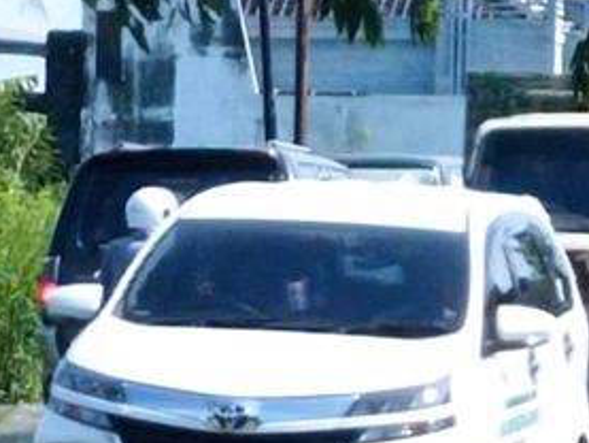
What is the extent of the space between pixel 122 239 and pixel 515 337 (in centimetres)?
409

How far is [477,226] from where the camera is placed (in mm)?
13749

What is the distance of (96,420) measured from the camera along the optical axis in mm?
12284

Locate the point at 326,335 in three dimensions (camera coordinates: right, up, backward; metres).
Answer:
(0.13, -0.47, -12.83)

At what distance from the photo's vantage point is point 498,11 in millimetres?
68100

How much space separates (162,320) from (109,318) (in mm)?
230

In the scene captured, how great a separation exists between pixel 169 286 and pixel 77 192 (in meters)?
5.93

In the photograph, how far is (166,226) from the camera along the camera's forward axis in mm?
13689

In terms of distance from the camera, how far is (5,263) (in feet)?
75.3

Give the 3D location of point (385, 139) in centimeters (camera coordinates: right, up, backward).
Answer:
(181, 162, -6116)

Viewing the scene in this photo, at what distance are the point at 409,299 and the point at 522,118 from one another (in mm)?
7040

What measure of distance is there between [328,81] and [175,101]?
5166 mm

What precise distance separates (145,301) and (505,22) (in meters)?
53.4

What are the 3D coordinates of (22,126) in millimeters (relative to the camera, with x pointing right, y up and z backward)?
(-3657, 1272, -41281)

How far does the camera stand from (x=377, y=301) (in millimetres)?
13201

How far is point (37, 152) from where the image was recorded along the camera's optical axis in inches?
1668

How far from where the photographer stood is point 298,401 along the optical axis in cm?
1204

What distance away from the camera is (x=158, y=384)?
12.2 m
